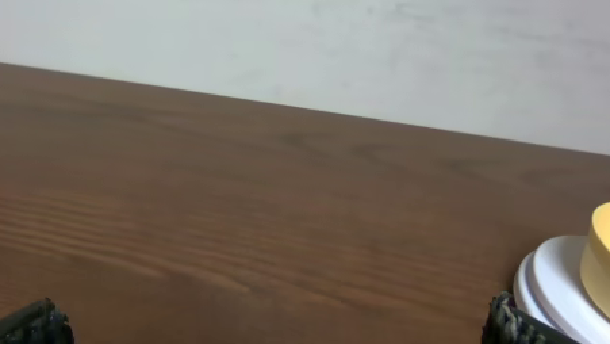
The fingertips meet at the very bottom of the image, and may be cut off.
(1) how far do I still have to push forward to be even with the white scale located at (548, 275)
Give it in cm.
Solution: 17.9 cm
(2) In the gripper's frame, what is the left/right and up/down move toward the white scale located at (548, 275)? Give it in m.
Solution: 0.193 m to the right, 0.129 m down
